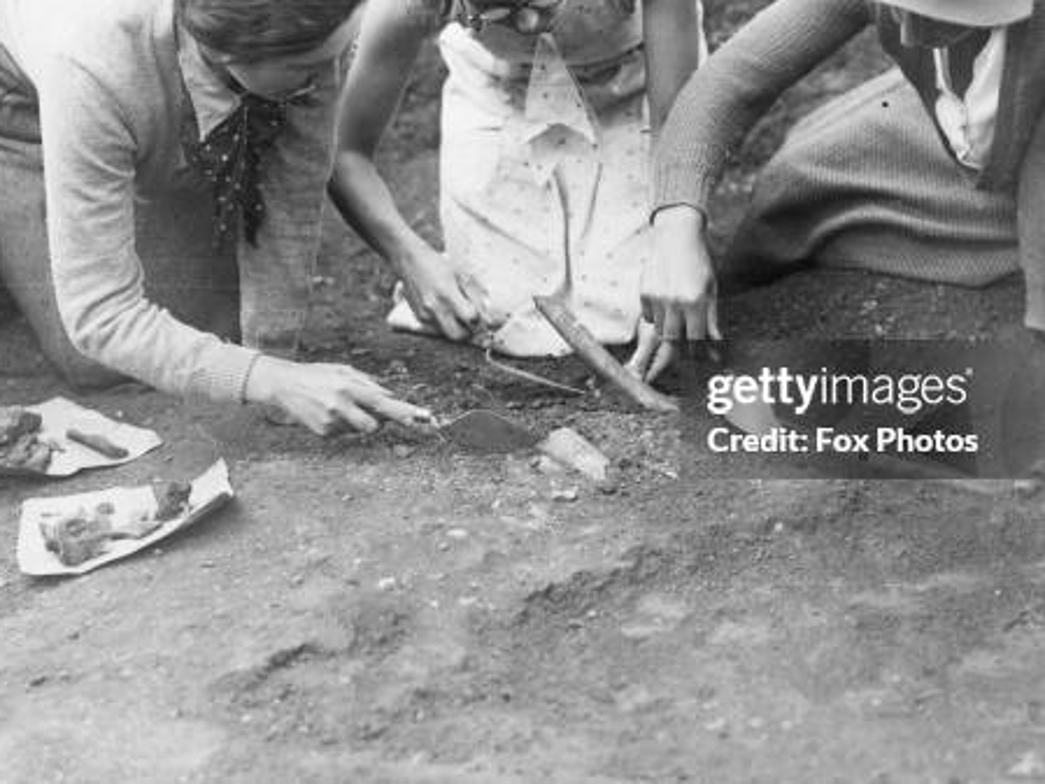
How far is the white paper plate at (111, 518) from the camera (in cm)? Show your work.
Edge pixels: (16, 541), (233, 496)
Actual size ≈ 35.4 cm
Apparent size = √((233 - 16)² + (541 - 496)²) = 222 px
Focal length ≈ 1870 px
Distance = focal length · actual size / apparent size = 1870 · 35.4 / 222 = 298.2 cm
